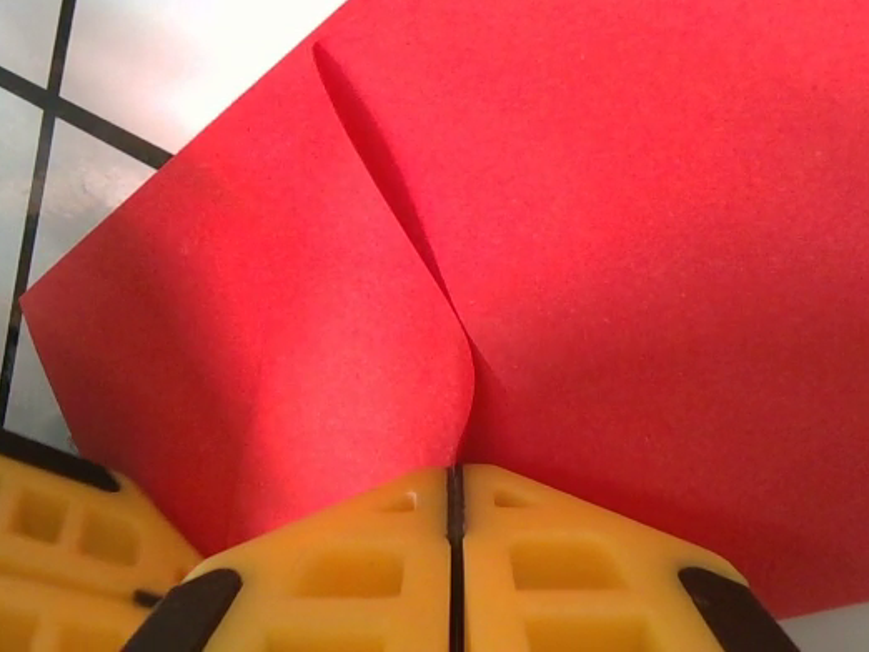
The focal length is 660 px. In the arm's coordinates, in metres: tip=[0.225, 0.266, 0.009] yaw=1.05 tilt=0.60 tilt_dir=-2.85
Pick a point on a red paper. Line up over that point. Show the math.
Red paper: pixel (653, 103)
Spot straight below the gripper: (461, 499)
Offset right in the picture ≈ 0.027 m
Offset up in the picture ≈ 0.054 m
Picture right, in the arm's axes = (cos(yaw), sin(yaw)) = (cos(1.05), sin(1.05)) = (0.498, 0.867)
Picture up, in the arm's axes = (-sin(yaw), cos(yaw)) = (-0.867, 0.498)
Move = offset right × picture right + offset up × picture up = 0.027 × (0.498, 0.867) + 0.054 × (-0.867, 0.498) = (-0.033, 0.050) m
Goal = tip + move = (0.225, 0.266) + (-0.033, 0.050) = (0.192, 0.316) m
Length of the move = √((-0.033)² + 0.050²) = 0.060 m
Lined up before moving (within 0.02 m)? 0.060 ≥ 0.02, so no
